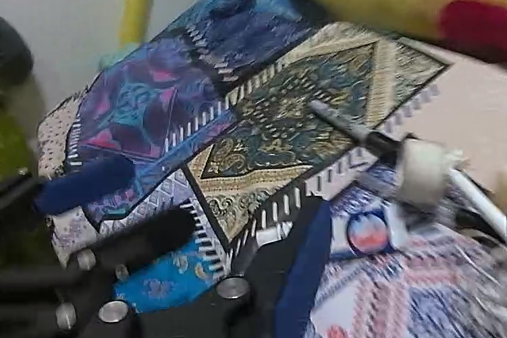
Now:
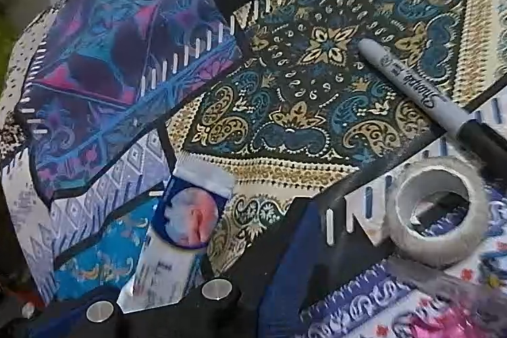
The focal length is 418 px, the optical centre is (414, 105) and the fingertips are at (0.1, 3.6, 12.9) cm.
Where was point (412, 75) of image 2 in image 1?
[341, 116]
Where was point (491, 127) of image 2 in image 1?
[385, 135]
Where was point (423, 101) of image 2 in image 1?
[347, 128]
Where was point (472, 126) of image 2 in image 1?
[373, 135]
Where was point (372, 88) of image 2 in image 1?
[318, 127]
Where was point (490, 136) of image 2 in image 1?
[384, 139]
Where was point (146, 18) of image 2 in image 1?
[168, 98]
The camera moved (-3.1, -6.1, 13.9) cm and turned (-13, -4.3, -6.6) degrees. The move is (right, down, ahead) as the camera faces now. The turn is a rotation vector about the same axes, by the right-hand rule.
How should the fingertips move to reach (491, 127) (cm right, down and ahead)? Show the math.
Match in image 1: (385, 135)
Lens distortion: small
Corrected for the turn = (385, 135) rotated by (13, 4.3, 6.6) degrees = (419, 38)
Disparity in y = 38 − 127 = -89 px
Pixels from centre = 38 − 105 = -67 px
Depth = (focal length × move down − pixels from centre × move ahead) ÷ disparity = (418 × (-6.1) − (-67) × 13.9) ÷ (-89) = (-2549.8 − (-931.3)) ÷ (-89) = -1618.5 ÷ (-89) = 18.2 cm
Right of the camera = (x − centre x) × depth ÷ focal length = (491 − 414) × 18.2 ÷ 418 = 3.4 cm
Down from the camera = (y − centre y) × depth ÷ focal length = (127 − 105) × 18.2 ÷ 418 = 1.0 cm
From the fingertips = (right, down, depth) − fingertips = (3.4, 1.0, 18.2) − (0.1, 3.6, 12.9) = (3.3, -2.6, 5.3) cm
Between the fingers? no
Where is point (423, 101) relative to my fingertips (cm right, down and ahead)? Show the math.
Match in image 1: (347, 128)
Lens distortion: small
Corrected for the turn = (347, 128) rotated by (13, 4.3, 6.6) degrees = (381, 27)
Disparity in y = 27 − 101 = -74 px
Pixels from centre = 27 − 105 = -78 px
Depth = (focal length × move down − pixels from centre × move ahead) ÷ disparity = (418 × (-6.1) − (-78) × 13.9) ÷ (-74) = (-2549.8 − (-1084.2)) ÷ (-74) = -1465.6 ÷ (-74) = 19.8 cm
Right of the camera = (x − centre x) × depth ÷ focal length = (423 − 414) × 19.8 ÷ 418 = 0.4 cm
Down from the camera = (y − centre y) × depth ÷ focal length = (101 − 105) × 19.8 ÷ 418 = -0.2 cm
From the fingertips = (right, down, depth) − fingertips = (0.4, -0.2, 19.8) − (0.1, 3.6, 12.9) = (0.3, -3.8, 6.9) cm
Between the fingers? no
